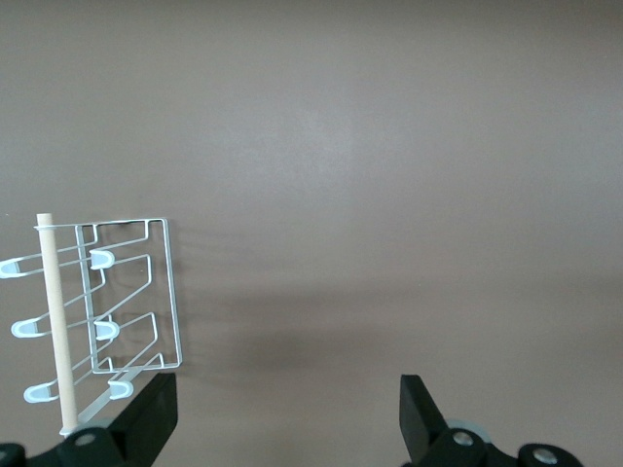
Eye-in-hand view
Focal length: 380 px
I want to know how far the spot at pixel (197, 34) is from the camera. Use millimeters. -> I'd estimate 533mm.
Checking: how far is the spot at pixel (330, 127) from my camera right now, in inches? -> Somewhere near 21.6in.
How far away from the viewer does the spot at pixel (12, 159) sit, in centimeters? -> Its depth is about 54.7cm.
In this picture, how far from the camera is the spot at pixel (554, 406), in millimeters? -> It's 597mm away.
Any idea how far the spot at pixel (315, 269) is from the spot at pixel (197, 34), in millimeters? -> Roughly 380mm in a straight line.
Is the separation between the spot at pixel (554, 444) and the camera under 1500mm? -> Yes.
